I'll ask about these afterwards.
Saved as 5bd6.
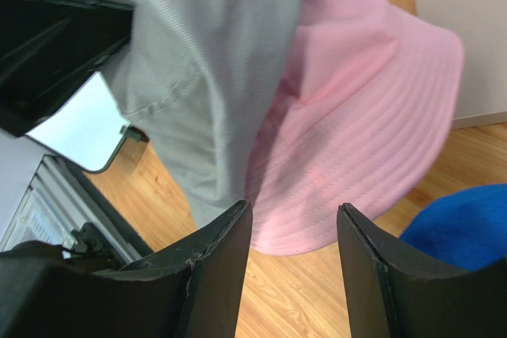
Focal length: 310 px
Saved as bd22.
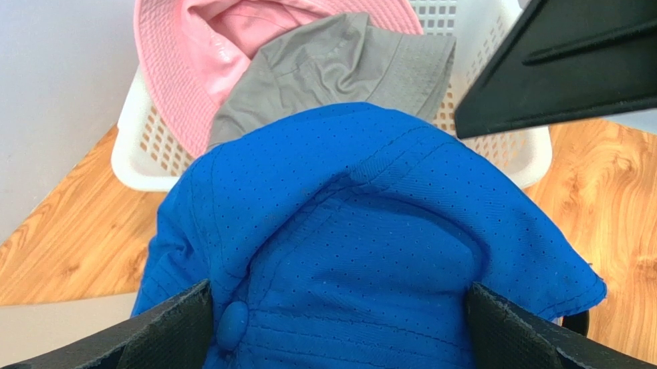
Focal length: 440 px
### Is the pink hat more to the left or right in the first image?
Right

